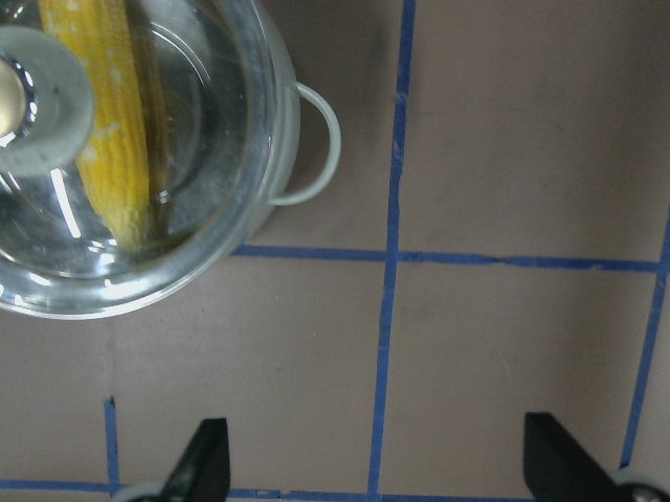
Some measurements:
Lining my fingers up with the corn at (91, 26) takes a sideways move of 16.1 centimeters left.
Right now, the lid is 26.8 centimeters from the gripper tips.
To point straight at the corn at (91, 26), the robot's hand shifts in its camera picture up.
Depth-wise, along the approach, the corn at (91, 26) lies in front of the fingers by 14.9 centimeters.
